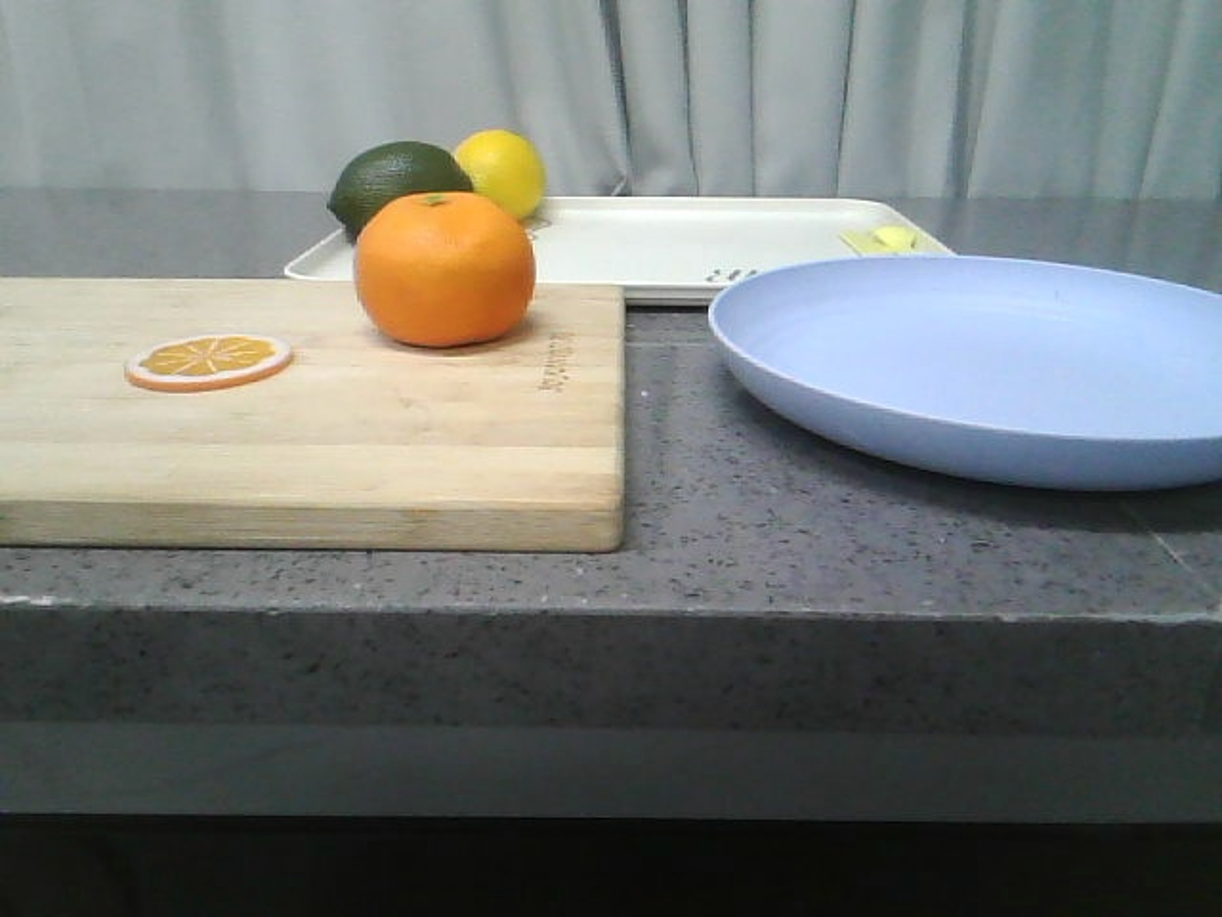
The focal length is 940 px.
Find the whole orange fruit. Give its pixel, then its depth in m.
(434, 270), 0.356 m
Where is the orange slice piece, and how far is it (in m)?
(186, 363), 0.358 m
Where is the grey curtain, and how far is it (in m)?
(98, 96), 0.804 m
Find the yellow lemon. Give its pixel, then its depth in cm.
(503, 167), 64.1 cm
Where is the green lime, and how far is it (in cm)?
(379, 174), 58.5 cm
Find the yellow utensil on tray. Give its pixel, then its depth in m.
(884, 239), 0.604 m
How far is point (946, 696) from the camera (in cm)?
25.3
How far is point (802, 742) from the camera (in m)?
0.28
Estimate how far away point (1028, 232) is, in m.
0.84
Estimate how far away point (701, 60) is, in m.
0.78
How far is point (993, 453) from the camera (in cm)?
27.4
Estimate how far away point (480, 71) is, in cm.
79.0
